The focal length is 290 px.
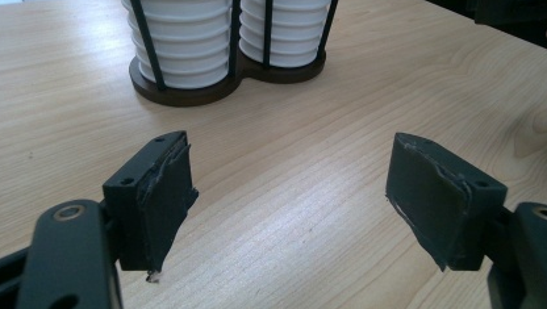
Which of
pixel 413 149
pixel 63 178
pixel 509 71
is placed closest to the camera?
pixel 413 149

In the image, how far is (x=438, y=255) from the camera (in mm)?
83

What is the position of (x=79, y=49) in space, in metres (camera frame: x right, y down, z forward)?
(-0.207, -0.112, 0.301)

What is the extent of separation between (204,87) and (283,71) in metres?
0.081

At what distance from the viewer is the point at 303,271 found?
0.552 ft

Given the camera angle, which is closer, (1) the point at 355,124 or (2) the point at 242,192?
(2) the point at 242,192

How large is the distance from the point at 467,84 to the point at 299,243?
0.295 meters

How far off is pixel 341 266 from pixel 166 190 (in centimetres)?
12.8

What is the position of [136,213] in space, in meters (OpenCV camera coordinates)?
(-0.034, 0.015, 0.070)

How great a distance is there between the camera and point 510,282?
6.6 centimetres

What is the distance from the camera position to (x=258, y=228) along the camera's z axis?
18.4 cm

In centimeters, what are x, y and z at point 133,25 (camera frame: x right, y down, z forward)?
(-11.2, -10.3, 22.5)

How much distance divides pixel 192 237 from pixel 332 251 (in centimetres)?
8.7

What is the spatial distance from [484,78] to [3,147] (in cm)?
48.5

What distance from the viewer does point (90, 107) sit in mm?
243

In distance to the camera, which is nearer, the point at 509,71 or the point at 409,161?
the point at 409,161

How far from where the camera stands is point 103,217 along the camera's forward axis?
68 millimetres

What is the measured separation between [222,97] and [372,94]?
0.510ft

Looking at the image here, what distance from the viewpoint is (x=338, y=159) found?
0.231 m

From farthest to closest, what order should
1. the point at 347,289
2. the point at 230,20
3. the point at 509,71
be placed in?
the point at 509,71 > the point at 230,20 > the point at 347,289

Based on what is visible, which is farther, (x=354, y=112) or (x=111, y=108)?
(x=354, y=112)

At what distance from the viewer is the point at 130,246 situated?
7.3 cm

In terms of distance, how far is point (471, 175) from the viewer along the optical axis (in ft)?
0.249
